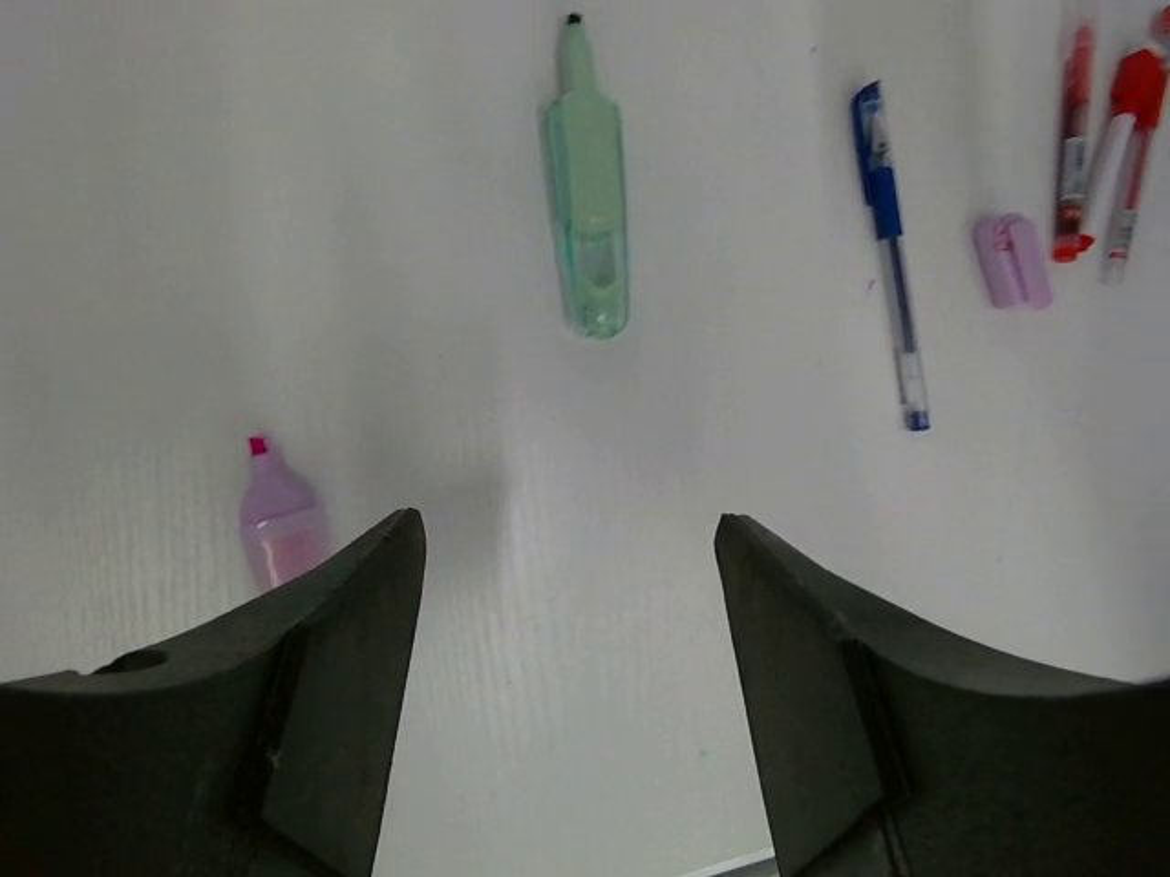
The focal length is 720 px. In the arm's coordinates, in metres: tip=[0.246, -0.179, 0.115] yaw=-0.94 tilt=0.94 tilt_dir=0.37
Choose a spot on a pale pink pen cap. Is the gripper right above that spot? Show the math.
Pale pink pen cap: at (1013, 256)
Spot straight below the gripper: (478, 508)
Error right in the picture ~ 0.233 m
Error up in the picture ~ 0.112 m
Picture right, in the arm's axes = (cos(yaw), sin(yaw)) = (cos(-0.94), sin(-0.94)) = (0.590, -0.808)
Picture up, in the arm's axes = (-sin(yaw), cos(yaw)) = (0.808, 0.590)
Move = error right * picture right + error up * picture up = 0.233 * (0.590, -0.808) + 0.112 * (0.808, 0.590) = (0.228, -0.122) m
Target = tip + move = (0.246, -0.179) + (0.228, -0.122) = (0.474, -0.301) m
Length of the move = sqrt(0.228**2 + (-0.122)**2) = 0.259 m
Lined up (within 0.02 m)? 0.259 >= 0.02, so no
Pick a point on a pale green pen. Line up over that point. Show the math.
Pale green pen: at (582, 137)
Spot straight below the gripper: (478, 508)
Error right in the picture ~ 0.031 m
Error up in the picture ~ 0.131 m
Picture right, in the arm's axes = (cos(yaw), sin(yaw)) = (cos(-0.94), sin(-0.94)) = (0.590, -0.808)
Picture up, in the arm's axes = (-sin(yaw), cos(yaw)) = (0.808, 0.590)
Move = error right * picture right + error up * picture up = 0.031 * (0.590, -0.808) + 0.131 * (0.808, 0.590) = (0.124, 0.052) m
Target = tip + move = (0.246, -0.179) + (0.124, 0.052) = (0.370, -0.127) m
Length of the move = sqrt(0.124**2 + 0.052**2) = 0.134 m
Lined up to begin with (within 0.02 m)? 0.134 >= 0.02, so no
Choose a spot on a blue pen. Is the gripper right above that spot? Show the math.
Blue pen: at (880, 183)
Spot straight below the gripper: (478, 508)
Error right in the picture ~ 0.164 m
Error up in the picture ~ 0.136 m
Picture right, in the arm's axes = (cos(yaw), sin(yaw)) = (cos(-0.94), sin(-0.94)) = (0.590, -0.808)
Picture up, in the arm's axes = (-sin(yaw), cos(yaw)) = (0.808, 0.590)
Move = error right * picture right + error up * picture up = 0.164 * (0.590, -0.808) + 0.136 * (0.808, 0.590) = (0.207, -0.052) m
Target = tip + move = (0.246, -0.179) + (0.207, -0.052) = (0.453, -0.231) m
Length of the move = sqrt(0.207**2 + (-0.052)**2) = 0.213 m
Lined up (within 0.02 m)? 0.213 >= 0.02, so no
